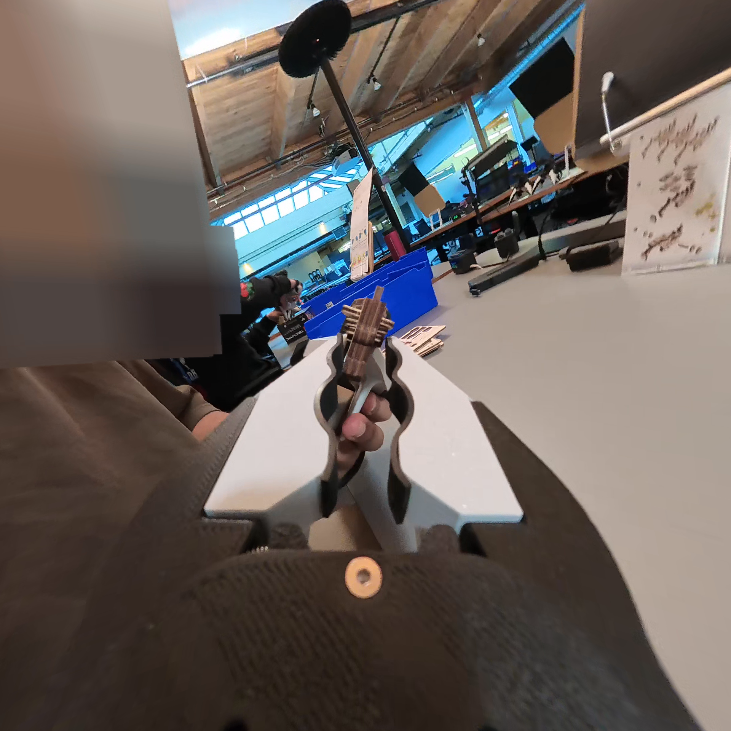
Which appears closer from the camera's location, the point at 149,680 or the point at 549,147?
the point at 149,680

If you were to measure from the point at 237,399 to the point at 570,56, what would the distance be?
6.800ft

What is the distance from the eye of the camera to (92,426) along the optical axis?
240 millimetres

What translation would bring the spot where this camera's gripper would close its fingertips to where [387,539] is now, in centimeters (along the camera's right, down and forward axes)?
(1.5, 13.8, 6.5)

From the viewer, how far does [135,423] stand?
26.7 cm

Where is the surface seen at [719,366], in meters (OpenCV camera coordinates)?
(0.239, 0.001, 0.207)

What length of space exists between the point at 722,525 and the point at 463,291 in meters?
0.64

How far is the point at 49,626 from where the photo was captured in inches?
5.82

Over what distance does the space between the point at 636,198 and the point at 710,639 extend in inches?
17.45

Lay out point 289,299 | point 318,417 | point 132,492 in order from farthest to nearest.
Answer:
point 289,299 → point 132,492 → point 318,417

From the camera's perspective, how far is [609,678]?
40 mm

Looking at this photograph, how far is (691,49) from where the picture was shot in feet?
1.03

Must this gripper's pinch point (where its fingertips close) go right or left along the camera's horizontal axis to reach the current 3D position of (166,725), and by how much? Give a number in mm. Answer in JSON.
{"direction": "left", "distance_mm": 24}

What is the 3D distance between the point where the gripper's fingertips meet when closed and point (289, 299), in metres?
0.96

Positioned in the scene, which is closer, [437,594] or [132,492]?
[437,594]

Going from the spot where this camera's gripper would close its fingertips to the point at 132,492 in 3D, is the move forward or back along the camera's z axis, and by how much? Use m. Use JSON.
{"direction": "forward", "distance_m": 0.072}

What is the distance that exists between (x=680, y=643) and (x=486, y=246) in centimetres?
276.4

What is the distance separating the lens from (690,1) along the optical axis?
1.030 ft

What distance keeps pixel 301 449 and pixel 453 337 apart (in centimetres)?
44.8

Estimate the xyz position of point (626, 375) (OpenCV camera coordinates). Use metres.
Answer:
(0.205, 0.008, 0.241)

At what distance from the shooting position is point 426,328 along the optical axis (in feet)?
1.81

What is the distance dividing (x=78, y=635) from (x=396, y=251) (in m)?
1.31

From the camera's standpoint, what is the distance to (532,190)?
1.92 metres

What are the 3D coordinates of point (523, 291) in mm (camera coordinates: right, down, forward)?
(269, -127, 522)

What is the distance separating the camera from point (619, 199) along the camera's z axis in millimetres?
1586

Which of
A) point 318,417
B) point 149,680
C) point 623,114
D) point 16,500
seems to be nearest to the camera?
point 149,680

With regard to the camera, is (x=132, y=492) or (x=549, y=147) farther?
(x=549, y=147)
